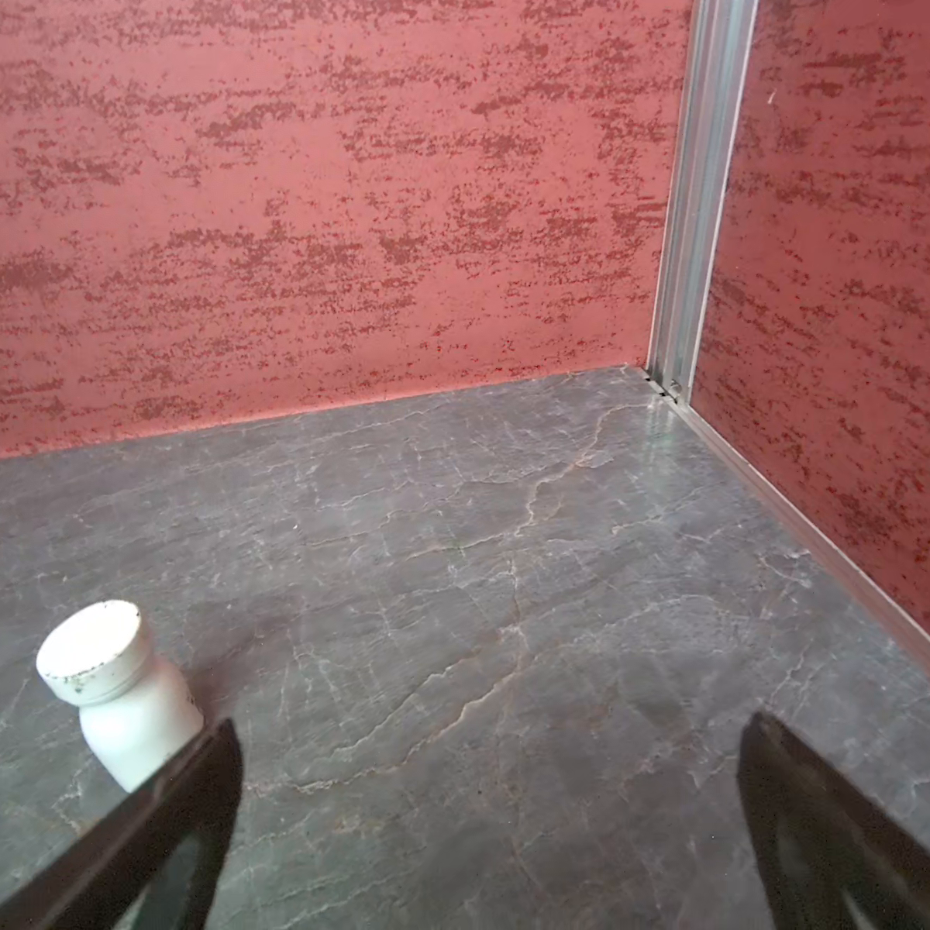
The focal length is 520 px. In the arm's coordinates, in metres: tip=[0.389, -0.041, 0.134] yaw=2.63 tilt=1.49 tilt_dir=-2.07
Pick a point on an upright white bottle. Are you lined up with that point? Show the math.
Upright white bottle: at (118, 692)
Going straight down, the gripper lands: below the picture
Error right in the picture ≈ -0.130 m
Error up in the picture ≈ 0.060 m
Picture right, in the arm's axes = (cos(yaw), sin(yaw)) = (cos(2.63), sin(2.63)) = (-0.872, 0.490)
Picture up, in the arm's axes = (-sin(yaw), cos(yaw)) = (-0.490, -0.872)
Move = error right * picture right + error up * picture up = -0.130 * (-0.872, 0.490) + 0.060 * (-0.490, -0.872) = (0.084, -0.116) m
New position = tip + move = (0.389, -0.041) + (0.084, -0.116) = (0.473, -0.157) m
Distance to move = sqrt(0.084^2 + (-0.116)^2) = 0.143 m
Lined up (within 0.02 m)? 0.143 >= 0.02, so no
